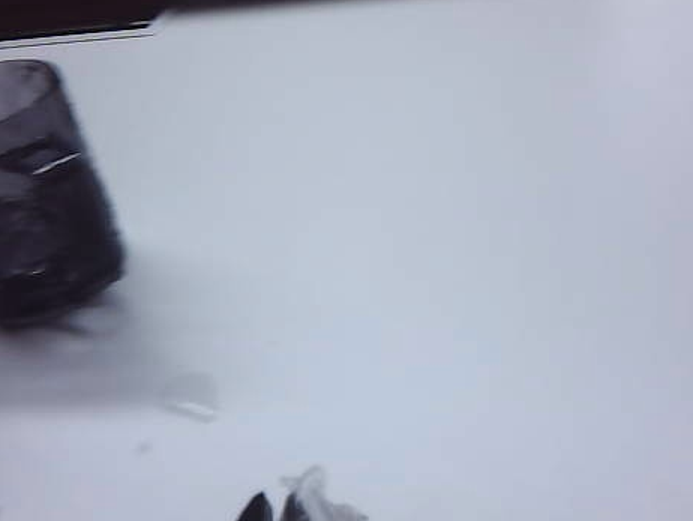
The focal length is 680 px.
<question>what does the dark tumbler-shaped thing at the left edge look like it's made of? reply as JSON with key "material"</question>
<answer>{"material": "dark translucent glass or plastic"}</answer>
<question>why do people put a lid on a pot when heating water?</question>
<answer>A lid traps heat and steam, so the water boils sooner.</answer>
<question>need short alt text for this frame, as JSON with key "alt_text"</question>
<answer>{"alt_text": "Blurry wrist-camera view of a pale surface with a dark see-through cup at the left and dark gripper tips at the bottom"}</answer>
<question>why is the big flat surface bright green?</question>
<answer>It isn't green; the surface is a pale white or bluish-grey.</answer>
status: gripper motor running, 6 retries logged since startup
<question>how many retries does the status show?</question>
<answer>The status shows 6 retries since startup.</answer>
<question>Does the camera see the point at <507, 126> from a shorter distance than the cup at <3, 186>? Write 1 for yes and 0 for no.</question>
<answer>0</answer>
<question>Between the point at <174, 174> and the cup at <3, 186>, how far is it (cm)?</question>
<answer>13.6cm</answer>
